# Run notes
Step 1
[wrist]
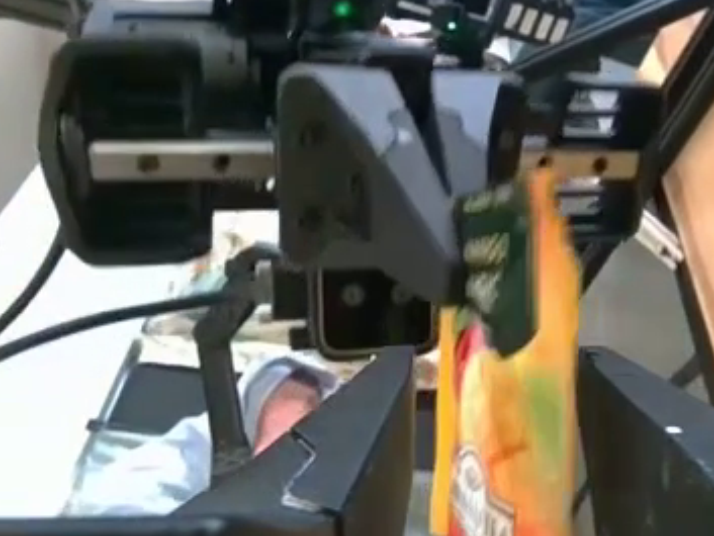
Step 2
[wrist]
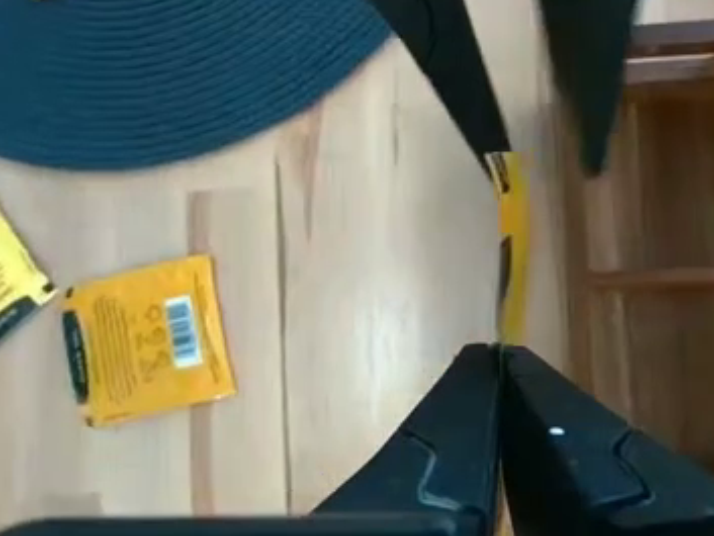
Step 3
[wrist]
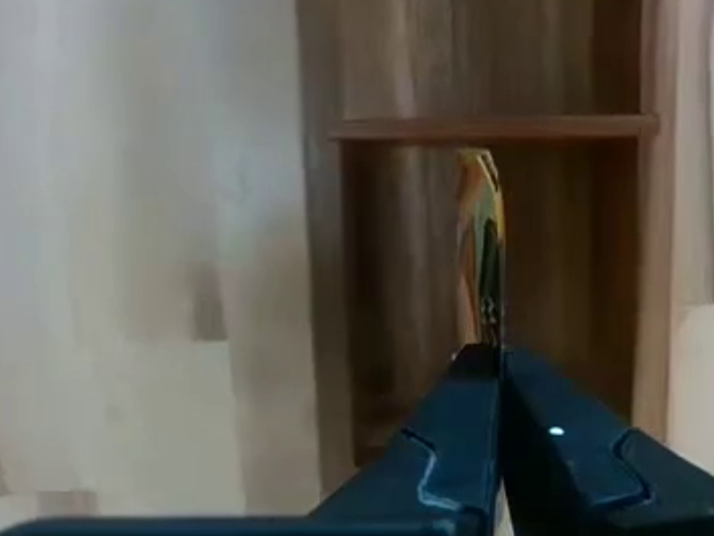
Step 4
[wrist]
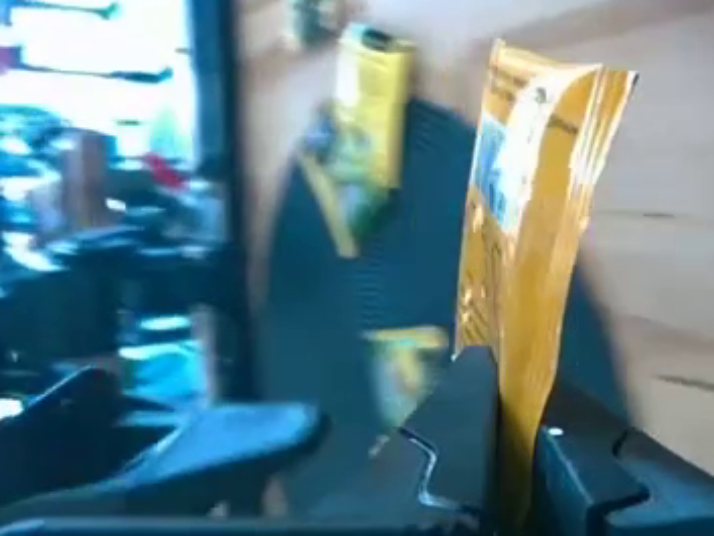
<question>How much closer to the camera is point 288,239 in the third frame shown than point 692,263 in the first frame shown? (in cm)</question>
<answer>35.7</answer>
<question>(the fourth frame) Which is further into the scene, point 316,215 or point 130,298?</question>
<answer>point 130,298</answer>
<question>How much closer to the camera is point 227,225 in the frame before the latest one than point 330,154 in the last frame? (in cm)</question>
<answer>20.7</answer>
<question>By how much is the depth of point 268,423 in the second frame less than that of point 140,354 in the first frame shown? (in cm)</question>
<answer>266.1</answer>
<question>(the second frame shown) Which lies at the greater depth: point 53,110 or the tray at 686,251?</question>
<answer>point 53,110</answer>
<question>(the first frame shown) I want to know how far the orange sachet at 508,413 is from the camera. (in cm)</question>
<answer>10.7</answer>
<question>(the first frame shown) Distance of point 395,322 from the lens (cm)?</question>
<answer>24.3</answer>
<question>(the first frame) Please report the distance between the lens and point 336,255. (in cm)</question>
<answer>19.0</answer>
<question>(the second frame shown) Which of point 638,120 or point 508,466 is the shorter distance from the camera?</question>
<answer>point 508,466</answer>
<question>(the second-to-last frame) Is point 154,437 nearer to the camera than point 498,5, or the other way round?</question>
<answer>point 498,5</answer>
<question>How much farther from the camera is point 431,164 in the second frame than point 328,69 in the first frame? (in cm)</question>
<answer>11.3</answer>
